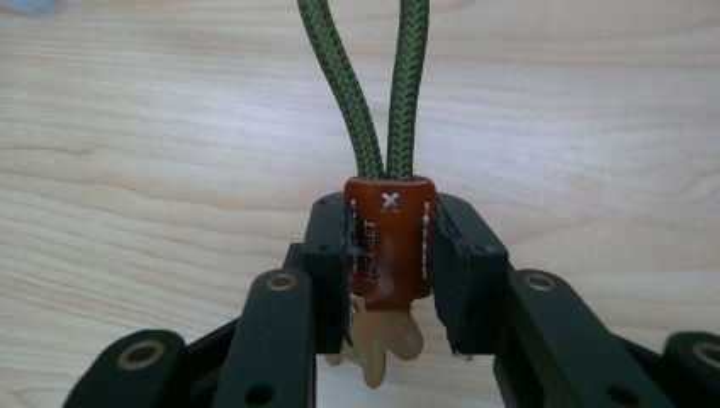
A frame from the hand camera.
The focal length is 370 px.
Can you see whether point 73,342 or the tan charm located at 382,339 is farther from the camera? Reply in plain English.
Comparing the tan charm located at 382,339 and point 73,342, the more distant object is point 73,342.

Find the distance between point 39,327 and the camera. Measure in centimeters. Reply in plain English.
The camera is separated from point 39,327 by 18.7 centimeters.

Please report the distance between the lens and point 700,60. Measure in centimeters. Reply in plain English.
Point 700,60 sits 15.7 centimeters from the camera.

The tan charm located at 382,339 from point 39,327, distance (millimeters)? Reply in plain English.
The real-world distance between the tan charm located at 382,339 and point 39,327 is approximately 189 millimeters.

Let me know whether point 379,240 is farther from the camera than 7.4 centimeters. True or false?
true

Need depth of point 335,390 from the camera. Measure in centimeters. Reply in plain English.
The distance between the lens and point 335,390 is 16.8 centimeters.

